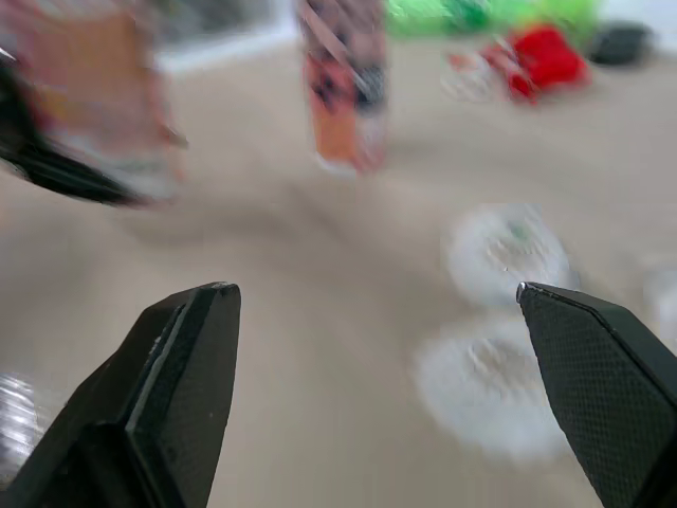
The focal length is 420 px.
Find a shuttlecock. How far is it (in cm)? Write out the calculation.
Position in the image: (478, 381)
Edges: (461, 327), (507, 458)
Apparent size = √((507 - 461)² + (458 - 327)²) = 139 px
Actual size ≈ 7.0 cm
Distance from the camera = focal length · actual size / apparent size = 420 · 7.0 / 139 = 21.2 cm
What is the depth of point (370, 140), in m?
0.368
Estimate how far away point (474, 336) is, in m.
0.226
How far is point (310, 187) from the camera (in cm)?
36.4
